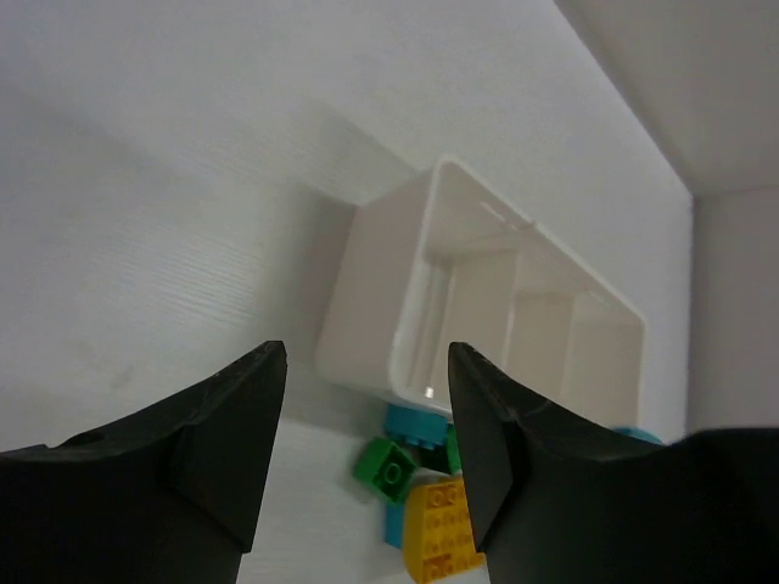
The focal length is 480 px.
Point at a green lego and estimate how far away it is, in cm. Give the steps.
Pixel: (385, 469)
Endpoints: (364, 453), (409, 486)
Apparent size = √((409 - 364)² + (486 - 453)²) = 56 px
Actual size ≈ 3.9 cm
Distance from the camera = focal length · actual size / apparent size = 480 · 3.9 / 56 = 33.4 cm
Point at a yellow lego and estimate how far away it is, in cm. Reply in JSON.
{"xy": [440, 550], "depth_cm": 31.9}
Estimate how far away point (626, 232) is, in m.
0.652
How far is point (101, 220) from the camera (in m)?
0.233
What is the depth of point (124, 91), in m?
0.244
